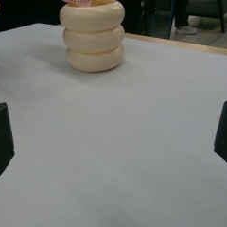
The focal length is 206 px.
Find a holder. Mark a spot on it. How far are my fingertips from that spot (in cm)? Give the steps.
Where the fingertips would meet: at (115, 129), depth ≈ 11.2 cm
Holder: at (93, 35), depth ≈ 30.5 cm
Ahead = object depth − fingertip depth = 30.5 − 11.2 = 19.3 cm
Right of the fingertips ≈ -1.7 cm
Down from the fingertips ≈ -12.5 cm
Straight-line distance = √(ahead² + right² + down²) = √(19.3² + (-1.7)² + (-12.5)²) = 23.1 cm
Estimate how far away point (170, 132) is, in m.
0.211
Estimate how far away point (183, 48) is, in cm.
41.7
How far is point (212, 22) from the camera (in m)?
3.329
